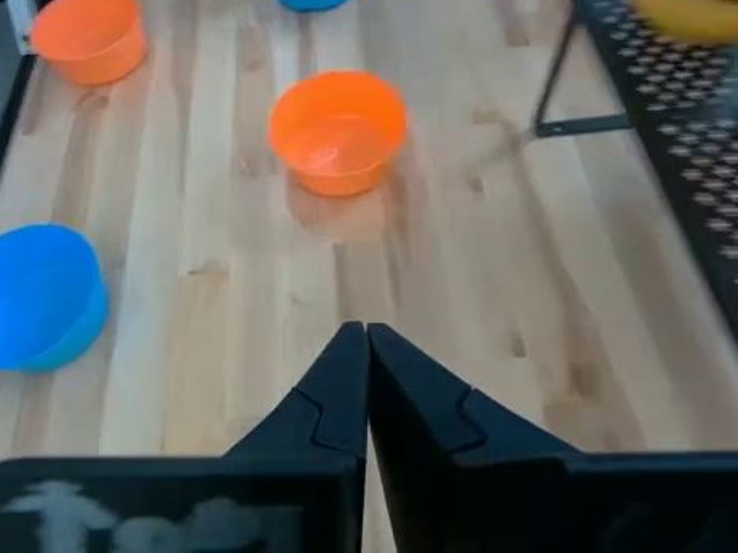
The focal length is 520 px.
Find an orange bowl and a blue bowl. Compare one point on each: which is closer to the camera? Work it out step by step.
Orange bowl: at (337, 123), depth: about 48.2 cm
Blue bowl: at (26, 299), depth: about 42.7 cm
Comparison: 42.7 < 48.2
Closer: blue bowl
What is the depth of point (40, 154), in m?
0.511
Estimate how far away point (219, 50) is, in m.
0.562
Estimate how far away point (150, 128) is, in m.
0.514
